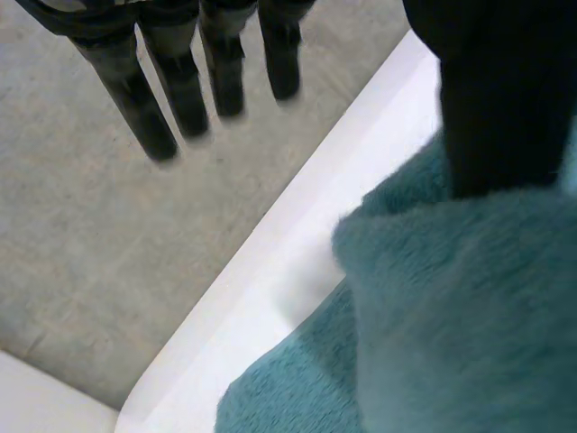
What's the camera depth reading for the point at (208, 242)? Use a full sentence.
The range from the camera to the point at (208, 242) is 19.8 inches.

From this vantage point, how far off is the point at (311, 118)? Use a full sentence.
Judging by eye, the point at (311, 118) is 21.0 inches from the camera.

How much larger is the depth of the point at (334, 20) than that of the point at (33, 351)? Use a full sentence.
The range offset of the point at (334, 20) beyond the point at (33, 351) is 3.1 inches.

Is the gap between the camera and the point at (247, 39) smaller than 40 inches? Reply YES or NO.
YES

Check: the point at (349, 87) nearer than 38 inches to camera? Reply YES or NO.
YES

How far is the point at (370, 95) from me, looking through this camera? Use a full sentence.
From the lens, the point at (370, 95) is about 19.3 inches away.

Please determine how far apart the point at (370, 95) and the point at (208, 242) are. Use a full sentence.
The distance separating the point at (370, 95) and the point at (208, 242) is roughly 12.1 inches.

